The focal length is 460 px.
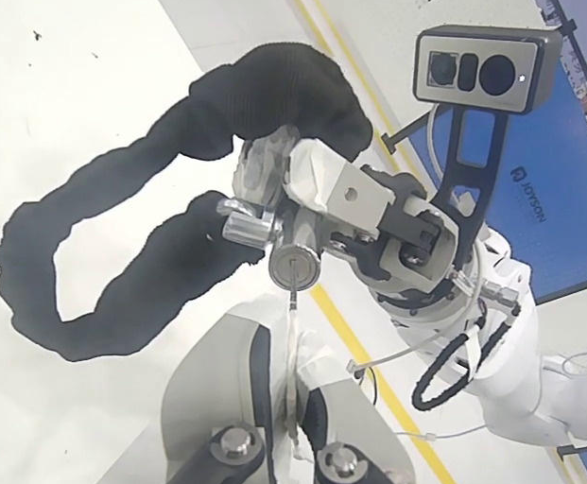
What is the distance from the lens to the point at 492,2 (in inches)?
105.17

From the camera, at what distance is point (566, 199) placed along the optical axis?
2867 millimetres

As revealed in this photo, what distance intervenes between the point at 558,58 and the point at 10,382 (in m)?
0.430

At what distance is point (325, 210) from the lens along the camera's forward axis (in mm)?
176

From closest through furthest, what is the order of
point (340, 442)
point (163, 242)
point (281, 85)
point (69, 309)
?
point (340, 442), point (281, 85), point (163, 242), point (69, 309)

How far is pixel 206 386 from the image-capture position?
0.328 ft

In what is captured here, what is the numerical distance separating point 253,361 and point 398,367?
2163mm

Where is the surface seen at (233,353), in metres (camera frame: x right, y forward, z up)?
(-0.014, 0.105, -0.026)

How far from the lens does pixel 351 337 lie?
6.349 ft

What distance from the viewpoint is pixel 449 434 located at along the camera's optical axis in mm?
2242

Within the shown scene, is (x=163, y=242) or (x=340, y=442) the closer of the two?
(x=340, y=442)

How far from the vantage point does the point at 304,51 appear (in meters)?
0.172

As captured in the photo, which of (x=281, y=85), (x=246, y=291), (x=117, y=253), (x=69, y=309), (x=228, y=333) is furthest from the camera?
(x=246, y=291)

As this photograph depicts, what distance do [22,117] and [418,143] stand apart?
115.31 inches

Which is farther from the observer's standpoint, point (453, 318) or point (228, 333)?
point (453, 318)

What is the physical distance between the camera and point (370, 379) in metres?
1.888

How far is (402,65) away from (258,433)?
319.8 cm

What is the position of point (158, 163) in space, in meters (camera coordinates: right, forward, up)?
(-0.053, 0.186, 0.030)

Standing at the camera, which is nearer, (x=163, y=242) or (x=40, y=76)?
(x=163, y=242)

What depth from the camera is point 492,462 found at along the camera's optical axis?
8.221 ft

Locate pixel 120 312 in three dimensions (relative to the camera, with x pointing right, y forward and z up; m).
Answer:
(-0.076, 0.197, -0.030)

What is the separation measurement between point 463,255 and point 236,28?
2331mm

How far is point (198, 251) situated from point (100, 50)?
52.7 centimetres
